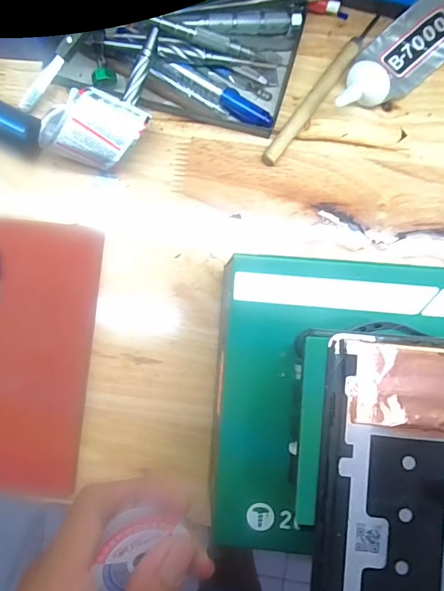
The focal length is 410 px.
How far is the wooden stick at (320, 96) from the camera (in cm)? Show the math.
Opposite edges: (378, 14), (265, 165)
Actual span ≈ 13.4 cm
Span in pixels = sqrt((378 - 265)^2 + (165 - 14)^2) = 189 px
Distance = focal length * actual span / span in pixels = 410 * 13.4 / 189 = 29.1 cm
